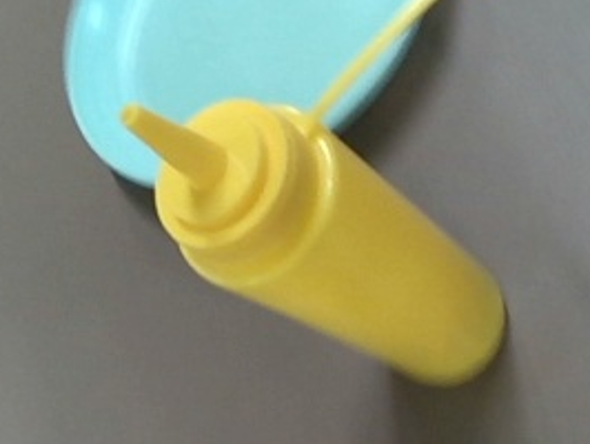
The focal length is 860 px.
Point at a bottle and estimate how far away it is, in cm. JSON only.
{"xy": [269, 205], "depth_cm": 19.0}
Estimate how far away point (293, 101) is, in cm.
37.9
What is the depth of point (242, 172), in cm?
19.2
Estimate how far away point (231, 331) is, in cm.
36.9
